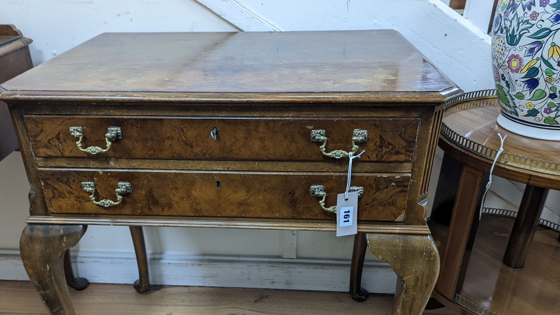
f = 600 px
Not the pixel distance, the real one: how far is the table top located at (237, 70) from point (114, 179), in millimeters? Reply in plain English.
Roughly 238 mm in a straight line.
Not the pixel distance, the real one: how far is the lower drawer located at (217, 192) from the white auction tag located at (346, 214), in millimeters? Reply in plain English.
Roughly 184 mm in a straight line.
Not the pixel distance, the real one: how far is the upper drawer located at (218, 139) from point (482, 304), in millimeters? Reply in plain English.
Roughly 572 mm in a straight line.
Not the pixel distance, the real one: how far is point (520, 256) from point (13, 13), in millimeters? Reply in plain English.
Roughly 1093 mm in a straight line.
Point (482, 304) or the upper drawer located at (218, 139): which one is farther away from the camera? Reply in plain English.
Point (482, 304) is further away.
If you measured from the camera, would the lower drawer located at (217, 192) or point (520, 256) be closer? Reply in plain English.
The lower drawer located at (217, 192) is closer.
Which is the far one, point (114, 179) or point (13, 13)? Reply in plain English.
Point (13, 13), I'd say.
